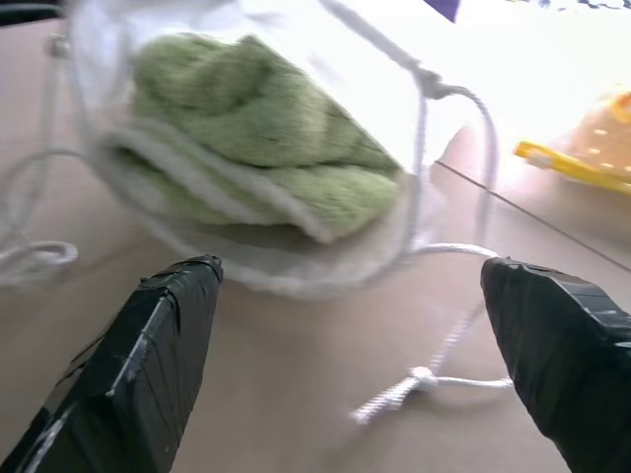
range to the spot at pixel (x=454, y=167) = 10 inches
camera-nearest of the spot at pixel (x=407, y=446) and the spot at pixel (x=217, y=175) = the spot at pixel (x=407, y=446)
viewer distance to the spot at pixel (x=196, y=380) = 3 inches
